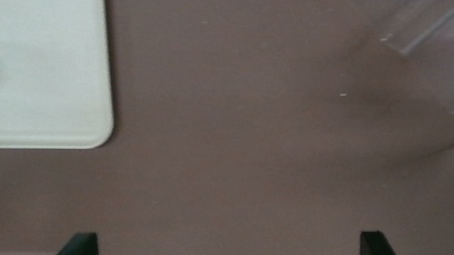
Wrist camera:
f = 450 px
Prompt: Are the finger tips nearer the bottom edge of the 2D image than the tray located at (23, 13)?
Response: Yes

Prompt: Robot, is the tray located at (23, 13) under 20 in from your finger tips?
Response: Yes

